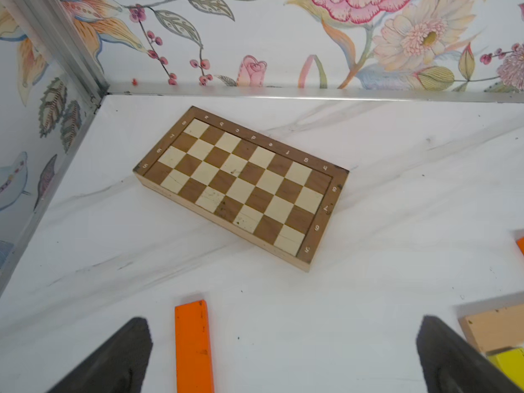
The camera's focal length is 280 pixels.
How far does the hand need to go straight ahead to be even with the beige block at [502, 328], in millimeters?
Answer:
The beige block at [502, 328] is 113 mm ahead.
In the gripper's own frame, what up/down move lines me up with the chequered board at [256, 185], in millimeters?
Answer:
Move 72 mm down.
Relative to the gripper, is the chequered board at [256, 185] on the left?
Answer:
Yes.
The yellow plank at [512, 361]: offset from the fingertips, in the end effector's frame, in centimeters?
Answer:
It's 20.3 cm to the right, 16.5 cm down and 9.1 cm forward.
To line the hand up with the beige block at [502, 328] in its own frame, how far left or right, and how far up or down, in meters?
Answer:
To center the beige block at [502, 328] on the tool axis, the gripper moves 0.205 m to the right and 0.153 m down.
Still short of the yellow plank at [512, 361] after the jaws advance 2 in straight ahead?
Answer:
Yes.
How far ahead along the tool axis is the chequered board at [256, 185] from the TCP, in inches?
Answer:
9.0 in forward.
